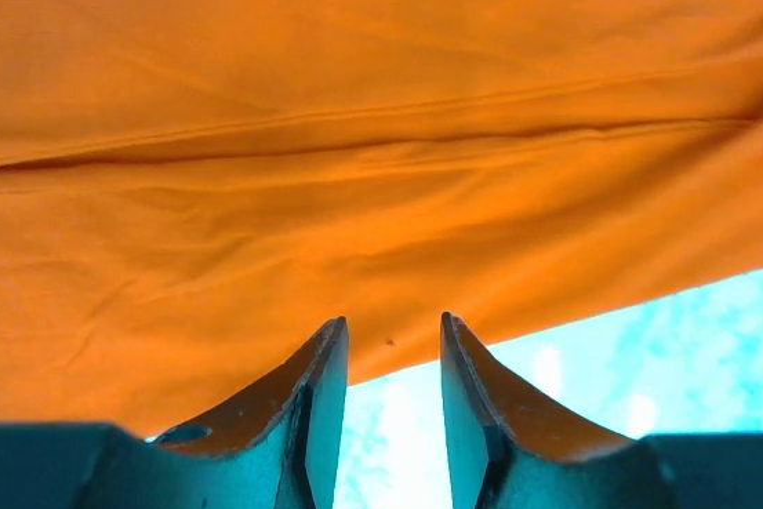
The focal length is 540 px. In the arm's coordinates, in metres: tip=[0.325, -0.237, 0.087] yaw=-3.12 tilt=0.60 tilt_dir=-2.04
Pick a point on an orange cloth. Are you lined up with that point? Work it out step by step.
Orange cloth: pixel (228, 138)
Where the gripper would land if it went straight down: (335, 250)
Error right in the picture: about -0.036 m
Error up in the picture: about 0.045 m
Picture right, in the arm's axes = (cos(yaw), sin(yaw)) = (cos(-3.12), sin(-3.12)) = (-1.000, -0.022)
Picture up, in the arm's axes = (-sin(yaw), cos(yaw)) = (0.022, -1.000)
Move = error right * picture right + error up * picture up = -0.036 * (-1.000, -0.022) + 0.045 * (0.022, -1.000) = (0.037, -0.044) m
Target = tip + move = (0.325, -0.237) + (0.037, -0.044) = (0.362, -0.281) m
Distance to move = sqrt(0.037^2 + (-0.044)^2) = 0.057 m
Lined up (within 0.02 m)? 0.057 >= 0.02, so no
